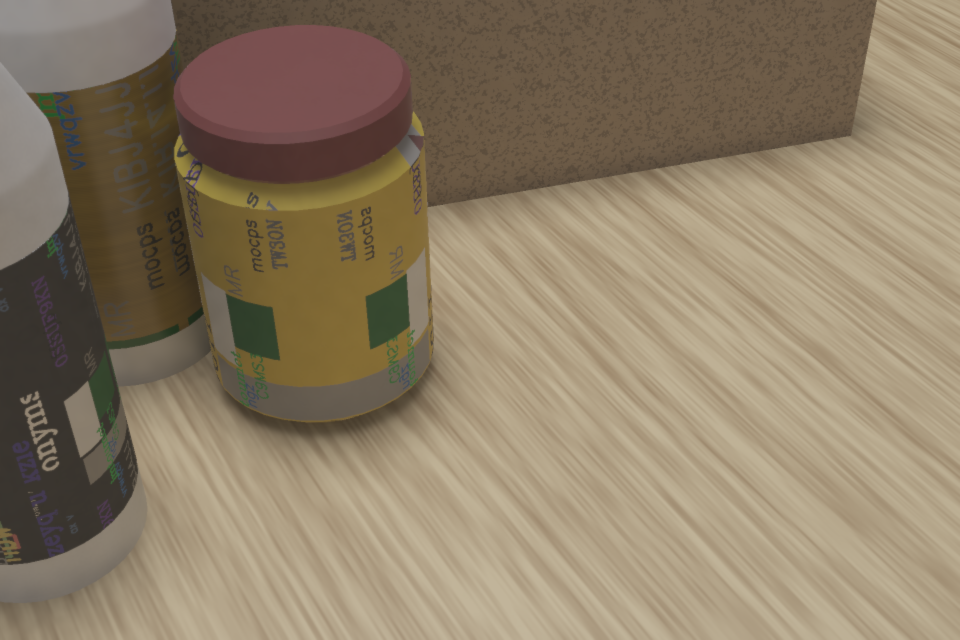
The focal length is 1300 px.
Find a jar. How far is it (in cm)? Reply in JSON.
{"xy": [307, 219], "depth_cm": 33.2}
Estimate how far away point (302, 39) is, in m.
0.359
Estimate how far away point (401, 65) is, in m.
0.346
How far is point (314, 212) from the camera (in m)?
0.331
